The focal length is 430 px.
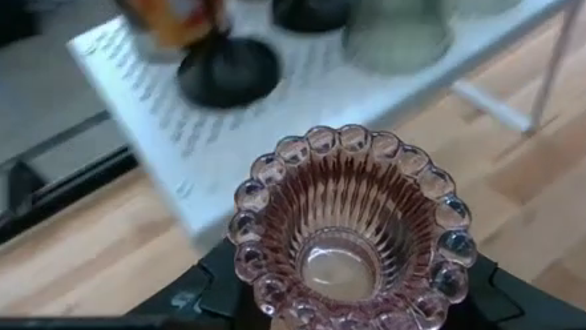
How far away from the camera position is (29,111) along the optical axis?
2031 millimetres

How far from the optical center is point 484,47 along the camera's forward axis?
26.3cm

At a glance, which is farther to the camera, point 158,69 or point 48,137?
point 48,137

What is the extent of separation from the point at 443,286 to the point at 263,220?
31mm

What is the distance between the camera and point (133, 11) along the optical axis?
0.276 m

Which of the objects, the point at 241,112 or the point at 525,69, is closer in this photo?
the point at 241,112

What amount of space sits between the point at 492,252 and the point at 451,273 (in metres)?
0.307

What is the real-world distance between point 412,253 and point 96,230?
0.401 meters

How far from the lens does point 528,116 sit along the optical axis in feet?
1.384

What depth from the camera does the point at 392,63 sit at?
0.832 feet

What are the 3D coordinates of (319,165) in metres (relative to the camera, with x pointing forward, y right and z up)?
(0.077, 0.005, 0.000)

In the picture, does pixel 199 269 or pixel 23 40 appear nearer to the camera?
pixel 199 269

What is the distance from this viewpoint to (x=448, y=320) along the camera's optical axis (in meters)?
0.069

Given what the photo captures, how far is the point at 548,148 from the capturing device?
39.5 cm

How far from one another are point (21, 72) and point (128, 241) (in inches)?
91.72

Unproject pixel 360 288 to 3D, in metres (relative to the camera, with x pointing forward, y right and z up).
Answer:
(0.081, 0.013, -0.023)

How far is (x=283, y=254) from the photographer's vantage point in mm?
75

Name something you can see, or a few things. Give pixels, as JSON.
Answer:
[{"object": "pink glass candle stick holder", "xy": [352, 237]}]
